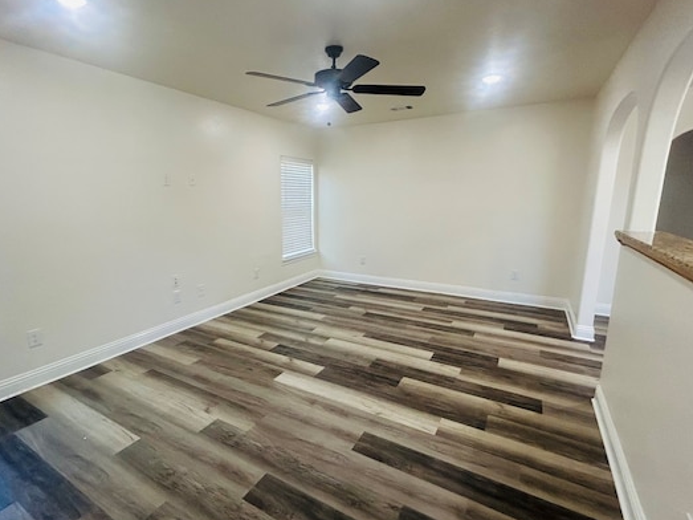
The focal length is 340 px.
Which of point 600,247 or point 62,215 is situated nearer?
point 62,215

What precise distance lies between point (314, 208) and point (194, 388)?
3.81 meters

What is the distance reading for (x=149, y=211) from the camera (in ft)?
10.5

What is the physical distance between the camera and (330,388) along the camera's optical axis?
8.53 feet

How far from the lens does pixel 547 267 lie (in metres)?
4.51

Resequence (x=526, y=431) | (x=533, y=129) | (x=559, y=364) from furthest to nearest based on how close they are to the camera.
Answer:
(x=533, y=129) > (x=559, y=364) > (x=526, y=431)

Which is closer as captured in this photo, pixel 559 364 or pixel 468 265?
pixel 559 364

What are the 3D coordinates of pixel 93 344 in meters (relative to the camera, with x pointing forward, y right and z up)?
(2.87, -2.27, -0.75)

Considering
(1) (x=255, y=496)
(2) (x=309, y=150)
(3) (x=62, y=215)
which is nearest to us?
(1) (x=255, y=496)

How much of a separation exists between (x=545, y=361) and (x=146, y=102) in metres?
4.33

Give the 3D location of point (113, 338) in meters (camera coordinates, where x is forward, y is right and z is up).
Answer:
(3.01, -2.19, -0.74)

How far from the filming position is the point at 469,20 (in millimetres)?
2159

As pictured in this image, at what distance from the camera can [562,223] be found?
437 cm

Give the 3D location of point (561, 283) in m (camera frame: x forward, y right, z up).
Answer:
(4.49, 2.69, -0.29)

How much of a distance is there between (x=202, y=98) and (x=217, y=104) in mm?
227

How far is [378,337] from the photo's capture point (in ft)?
11.5

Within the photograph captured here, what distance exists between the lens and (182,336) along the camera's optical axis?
347cm

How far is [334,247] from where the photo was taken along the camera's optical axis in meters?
5.85

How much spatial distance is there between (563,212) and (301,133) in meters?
3.76

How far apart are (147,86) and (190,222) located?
1356mm

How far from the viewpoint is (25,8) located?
71.8 inches

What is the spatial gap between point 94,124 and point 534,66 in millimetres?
3763
